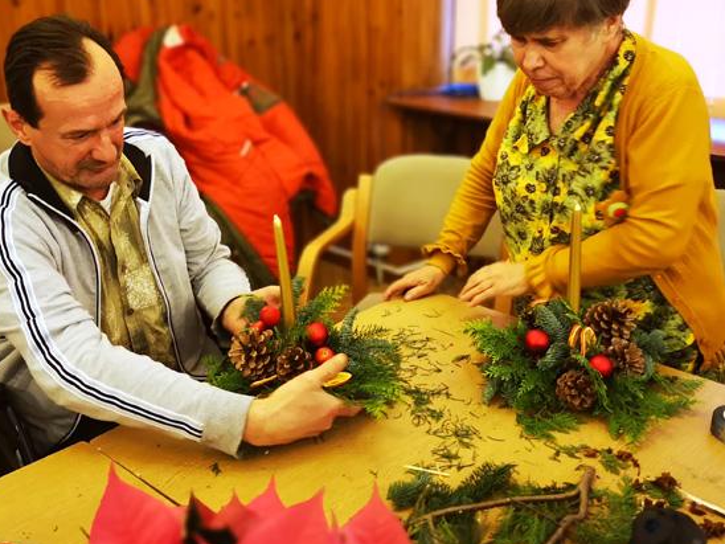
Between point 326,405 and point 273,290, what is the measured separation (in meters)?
0.44

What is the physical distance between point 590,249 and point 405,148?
2.23 meters

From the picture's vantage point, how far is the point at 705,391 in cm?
142

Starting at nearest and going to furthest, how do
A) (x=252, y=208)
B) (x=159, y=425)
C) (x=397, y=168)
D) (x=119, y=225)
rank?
(x=159, y=425) < (x=119, y=225) < (x=397, y=168) < (x=252, y=208)

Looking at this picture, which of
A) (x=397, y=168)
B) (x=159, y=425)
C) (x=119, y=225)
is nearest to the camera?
(x=159, y=425)

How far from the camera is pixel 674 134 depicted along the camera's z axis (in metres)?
1.47

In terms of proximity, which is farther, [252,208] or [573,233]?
[252,208]

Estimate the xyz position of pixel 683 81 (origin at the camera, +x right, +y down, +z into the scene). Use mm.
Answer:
(580, -346, 1481)

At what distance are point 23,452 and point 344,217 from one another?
1329mm

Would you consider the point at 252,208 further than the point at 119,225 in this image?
Yes

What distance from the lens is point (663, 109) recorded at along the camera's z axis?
57.8 inches

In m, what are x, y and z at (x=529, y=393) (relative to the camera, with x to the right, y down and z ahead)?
(0.27, 0.20, 1.35)

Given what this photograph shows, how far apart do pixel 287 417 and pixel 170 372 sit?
0.22m

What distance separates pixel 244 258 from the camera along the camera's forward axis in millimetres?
3077

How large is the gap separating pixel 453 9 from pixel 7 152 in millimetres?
2534

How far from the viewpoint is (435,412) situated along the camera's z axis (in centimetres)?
136

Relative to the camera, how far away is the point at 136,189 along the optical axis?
1558 millimetres

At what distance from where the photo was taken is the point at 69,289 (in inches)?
54.5

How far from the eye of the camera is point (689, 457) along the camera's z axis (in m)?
1.24

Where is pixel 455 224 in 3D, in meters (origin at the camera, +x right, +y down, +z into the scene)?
(0.22, -0.11, 1.91)

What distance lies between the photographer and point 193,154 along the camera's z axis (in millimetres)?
3252

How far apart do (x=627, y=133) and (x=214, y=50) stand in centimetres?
243
